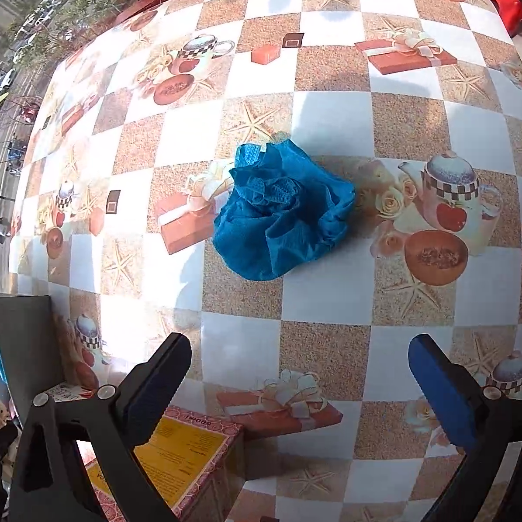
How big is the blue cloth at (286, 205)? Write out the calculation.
Real size ≈ 8.9 cm
Endpoints: (263, 280), (303, 152)
Apparent size = √((303 - 263)² + (280 - 152)²) = 134 px
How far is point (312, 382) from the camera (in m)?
0.191
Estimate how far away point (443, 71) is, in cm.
18.2
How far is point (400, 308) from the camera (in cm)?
18.4
